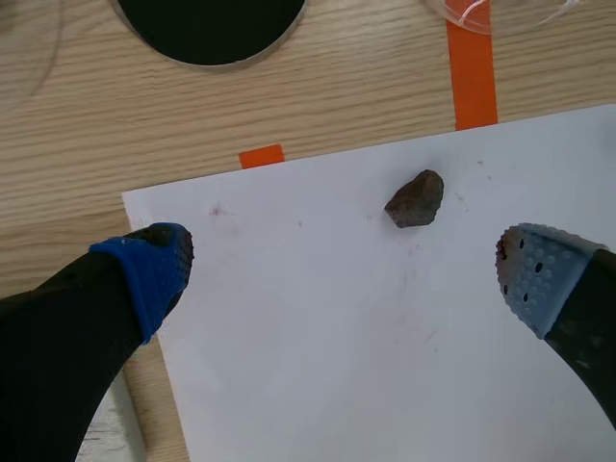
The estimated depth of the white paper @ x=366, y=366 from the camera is 19.6 cm.
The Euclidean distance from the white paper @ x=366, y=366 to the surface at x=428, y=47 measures 15.7 cm.
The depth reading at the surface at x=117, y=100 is 16.9 cm.
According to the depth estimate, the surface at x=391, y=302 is 19.1 cm from the camera.
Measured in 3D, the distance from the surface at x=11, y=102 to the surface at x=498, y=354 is 26.5 cm.
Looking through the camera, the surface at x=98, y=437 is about 18.4 cm away.
